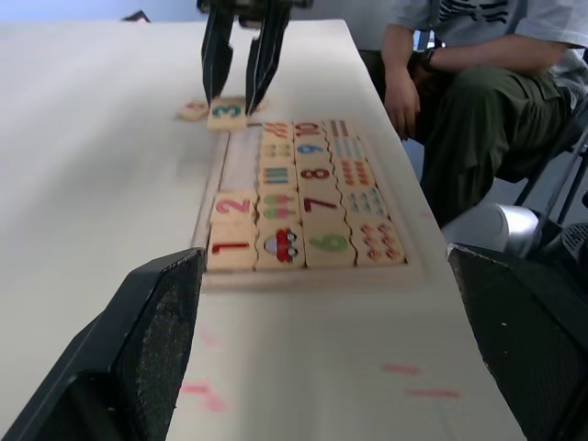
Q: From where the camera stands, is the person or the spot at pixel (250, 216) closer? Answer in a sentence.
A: The spot at pixel (250, 216) is closer to the camera.
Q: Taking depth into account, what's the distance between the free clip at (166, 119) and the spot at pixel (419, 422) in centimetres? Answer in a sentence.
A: I can't find the free clip in this picture.
